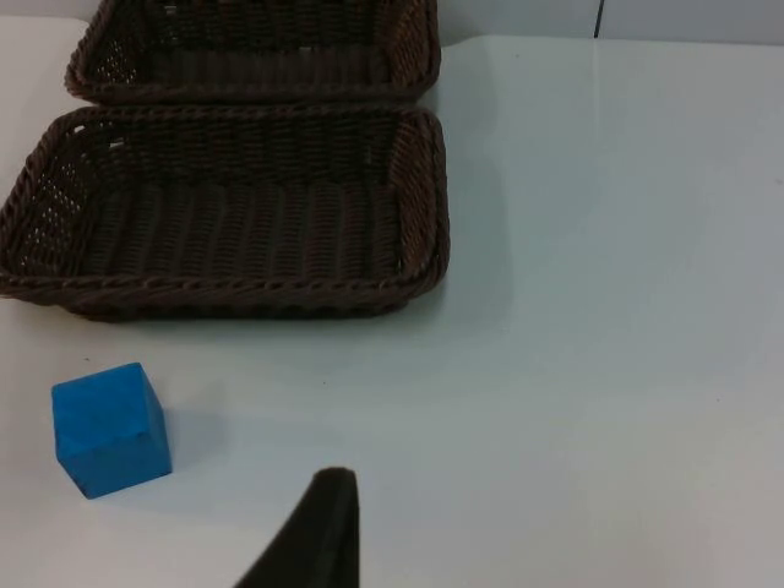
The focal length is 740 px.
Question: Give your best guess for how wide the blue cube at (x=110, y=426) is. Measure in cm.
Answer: About 6.5 centimeters.

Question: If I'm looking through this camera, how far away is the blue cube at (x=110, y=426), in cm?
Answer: Maybe 40.6 centimeters.

